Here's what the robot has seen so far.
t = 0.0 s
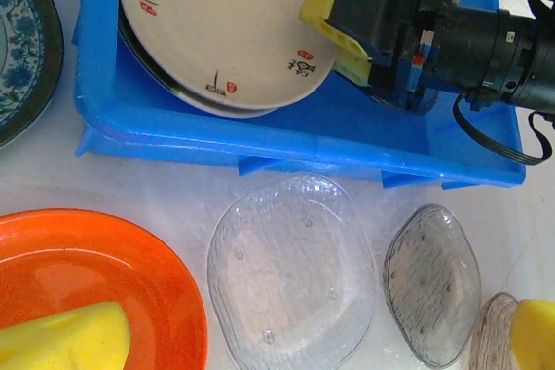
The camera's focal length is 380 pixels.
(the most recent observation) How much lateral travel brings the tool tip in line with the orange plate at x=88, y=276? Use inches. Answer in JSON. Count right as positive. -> {"right_in": -4.8}
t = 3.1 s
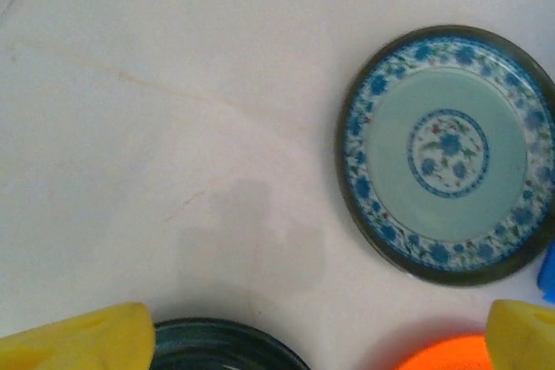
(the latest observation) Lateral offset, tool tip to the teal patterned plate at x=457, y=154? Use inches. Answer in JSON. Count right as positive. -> {"right_in": 3.3}
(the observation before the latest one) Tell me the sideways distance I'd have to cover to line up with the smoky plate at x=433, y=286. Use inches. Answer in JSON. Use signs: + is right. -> {"right_in": 4.7}
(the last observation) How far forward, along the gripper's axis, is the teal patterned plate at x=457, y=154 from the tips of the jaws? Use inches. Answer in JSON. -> {"estimate_in": 5.7}
